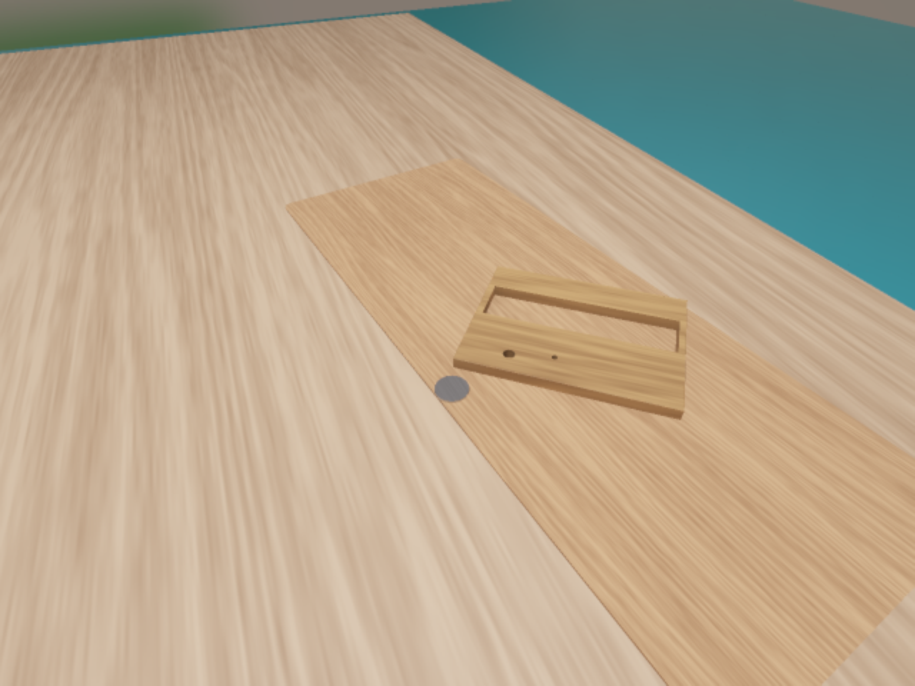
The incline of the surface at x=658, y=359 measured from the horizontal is 0°.
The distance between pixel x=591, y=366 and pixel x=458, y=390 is 9.2 cm.
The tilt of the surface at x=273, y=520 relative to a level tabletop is 0°.
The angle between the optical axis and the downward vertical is 47°.
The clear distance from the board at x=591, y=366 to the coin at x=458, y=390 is 0.9 cm.
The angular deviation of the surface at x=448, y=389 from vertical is 90°.
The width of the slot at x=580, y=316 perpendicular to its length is 3.6 cm.
